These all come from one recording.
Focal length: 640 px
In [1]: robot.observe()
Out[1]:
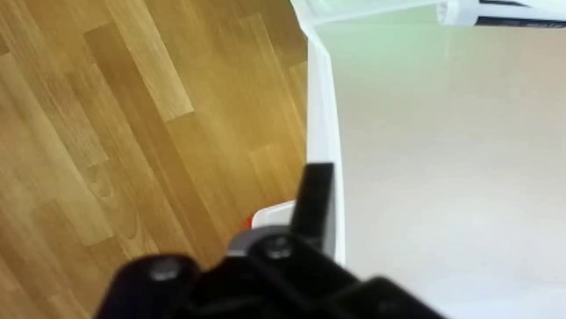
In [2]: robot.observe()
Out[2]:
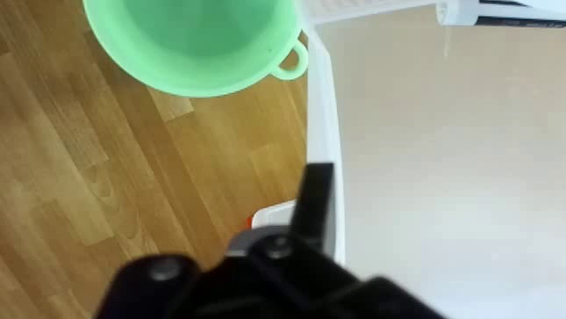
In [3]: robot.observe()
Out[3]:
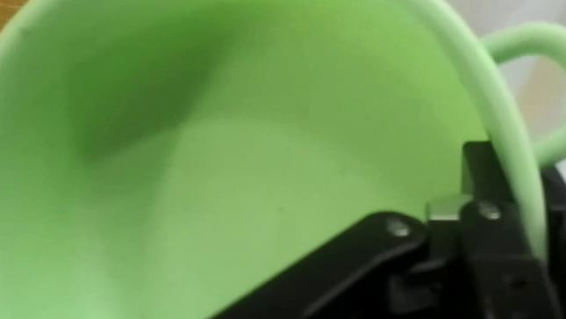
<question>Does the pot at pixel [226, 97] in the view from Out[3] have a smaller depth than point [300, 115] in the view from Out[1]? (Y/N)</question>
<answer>Y</answer>
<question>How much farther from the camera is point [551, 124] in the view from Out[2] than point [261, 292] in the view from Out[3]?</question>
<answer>25 cm</answer>
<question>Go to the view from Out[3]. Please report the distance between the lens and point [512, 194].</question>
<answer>13 cm</answer>
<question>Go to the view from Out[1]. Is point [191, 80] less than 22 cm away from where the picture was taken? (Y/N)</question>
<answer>N</answer>
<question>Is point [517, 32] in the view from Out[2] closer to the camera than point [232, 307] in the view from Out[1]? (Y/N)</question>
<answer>N</answer>
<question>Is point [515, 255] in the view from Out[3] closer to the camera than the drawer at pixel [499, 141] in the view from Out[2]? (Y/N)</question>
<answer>Y</answer>
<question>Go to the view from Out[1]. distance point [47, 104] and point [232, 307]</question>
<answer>48 cm</answer>
